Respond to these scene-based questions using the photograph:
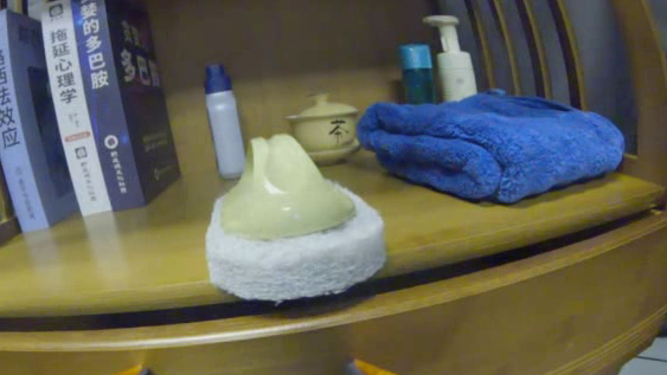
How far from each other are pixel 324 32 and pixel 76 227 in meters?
0.418

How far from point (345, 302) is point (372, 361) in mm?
30

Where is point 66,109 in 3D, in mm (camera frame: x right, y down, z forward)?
(-241, -92, 293)

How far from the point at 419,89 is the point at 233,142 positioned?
9.53 inches

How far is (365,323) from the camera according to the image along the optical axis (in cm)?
13.5

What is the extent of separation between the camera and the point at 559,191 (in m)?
0.240

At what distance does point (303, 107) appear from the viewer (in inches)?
20.26

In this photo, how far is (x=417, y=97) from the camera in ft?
1.559

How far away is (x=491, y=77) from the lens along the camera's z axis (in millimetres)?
446

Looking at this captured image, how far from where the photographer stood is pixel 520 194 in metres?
0.218

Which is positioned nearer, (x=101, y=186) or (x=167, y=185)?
(x=101, y=186)

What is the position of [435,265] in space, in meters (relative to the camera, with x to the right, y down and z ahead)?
(0.050, 0.041, 0.178)

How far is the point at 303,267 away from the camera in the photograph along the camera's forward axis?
13.4cm

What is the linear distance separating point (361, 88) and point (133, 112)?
0.310m

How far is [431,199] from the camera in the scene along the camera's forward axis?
0.255 m

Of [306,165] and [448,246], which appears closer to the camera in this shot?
[306,165]

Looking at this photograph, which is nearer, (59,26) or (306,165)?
(306,165)

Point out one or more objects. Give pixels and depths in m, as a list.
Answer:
- folded blue towel (492, 143): 0.219 m
- pale yellow-green handle (294, 222): 0.141 m
- white pump bottle (454, 63): 0.447 m
- wooden drawer (302, 364): 0.131 m
- blue cap (217, 78): 0.392 m
- countertop (102, 271): 0.175 m
